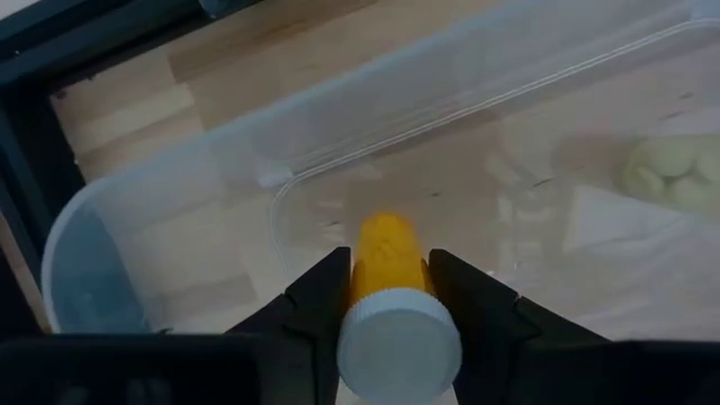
[request] What distance is pixel 356,91 from the camera at (cm)?
[reply] 13.1
[request] What distance is the narrow medicine bottle located at 392,280 from the camera at (cm)?
[reply] 8.4
[request] What distance is pixel 90,240 from the camera at (cm)?
[reply] 15.0
[request] What distance is pixel 422,194 from the camera at (cm)?
[reply] 13.4
[request] What distance is pixel 30,24 from the camera at (cm)?
[reply] 12.1
